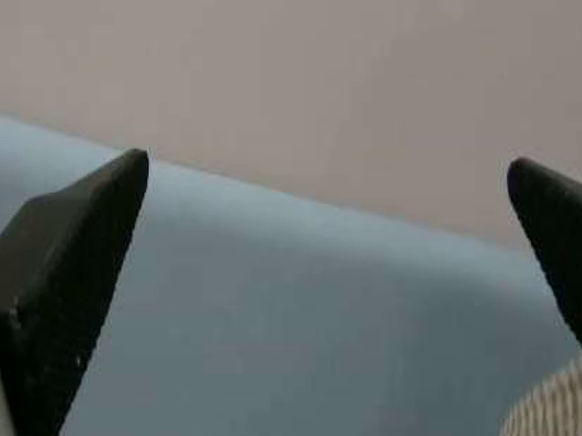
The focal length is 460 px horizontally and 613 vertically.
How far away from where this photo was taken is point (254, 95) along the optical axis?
2.104 feet

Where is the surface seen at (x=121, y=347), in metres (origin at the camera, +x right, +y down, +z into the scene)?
(-0.216, 0.122, 0.590)

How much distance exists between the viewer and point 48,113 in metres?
0.620

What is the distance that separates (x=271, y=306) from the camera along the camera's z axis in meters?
0.591

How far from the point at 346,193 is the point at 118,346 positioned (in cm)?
34.9

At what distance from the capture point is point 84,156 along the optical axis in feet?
1.860

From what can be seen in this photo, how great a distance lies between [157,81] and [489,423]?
0.567m

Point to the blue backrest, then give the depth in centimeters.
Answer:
(307, 297), 59.2 centimeters

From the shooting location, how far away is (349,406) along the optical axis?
2.004 ft

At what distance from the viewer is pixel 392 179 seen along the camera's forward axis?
0.680 m

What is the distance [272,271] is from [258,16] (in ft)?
0.860

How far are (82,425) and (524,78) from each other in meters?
0.700

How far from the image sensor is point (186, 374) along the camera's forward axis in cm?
59.9

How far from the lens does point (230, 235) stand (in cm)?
58.0

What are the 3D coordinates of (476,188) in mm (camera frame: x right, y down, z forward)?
(281, -34, 691)
